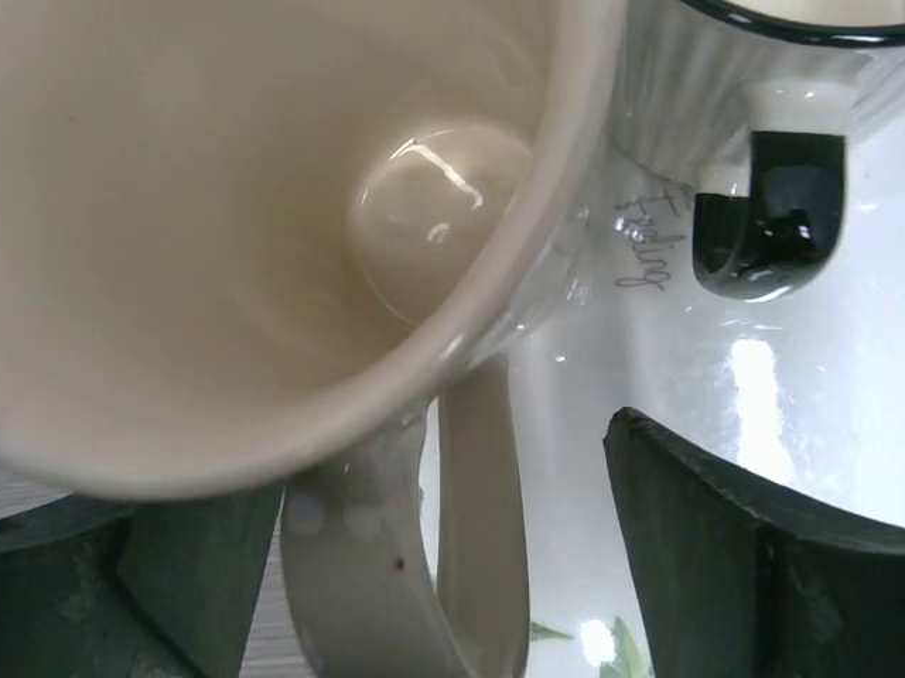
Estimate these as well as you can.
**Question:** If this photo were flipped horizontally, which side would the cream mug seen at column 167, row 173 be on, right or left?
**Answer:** Right

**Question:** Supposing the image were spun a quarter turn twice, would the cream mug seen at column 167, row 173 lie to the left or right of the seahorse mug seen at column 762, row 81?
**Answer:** Right

